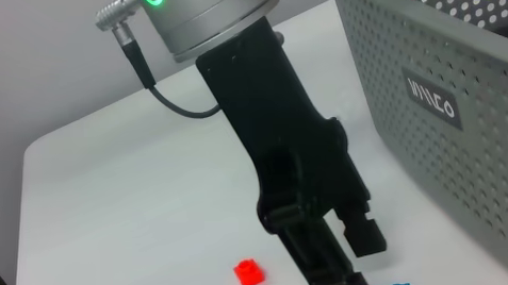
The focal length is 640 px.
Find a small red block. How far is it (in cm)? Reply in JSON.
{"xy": [248, 271], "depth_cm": 44.1}
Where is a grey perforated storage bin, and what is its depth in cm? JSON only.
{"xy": [449, 70], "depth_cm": 31.0}
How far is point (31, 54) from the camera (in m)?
0.779
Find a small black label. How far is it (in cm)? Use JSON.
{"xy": [438, 101], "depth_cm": 33.9}
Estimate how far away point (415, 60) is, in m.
0.342
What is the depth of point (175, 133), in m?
0.680
